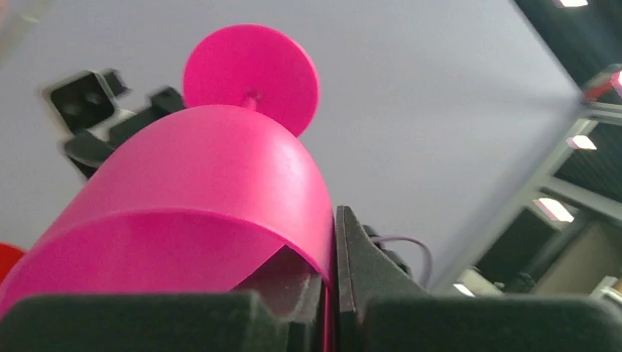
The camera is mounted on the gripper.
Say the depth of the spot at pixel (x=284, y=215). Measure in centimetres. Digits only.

9.7

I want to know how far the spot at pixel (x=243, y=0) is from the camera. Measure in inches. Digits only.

29.5

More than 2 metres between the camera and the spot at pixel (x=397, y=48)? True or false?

false

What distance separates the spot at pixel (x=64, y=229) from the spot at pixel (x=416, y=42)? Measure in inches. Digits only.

32.9

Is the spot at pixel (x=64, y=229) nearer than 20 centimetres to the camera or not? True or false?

true

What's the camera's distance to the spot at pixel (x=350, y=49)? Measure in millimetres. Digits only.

811

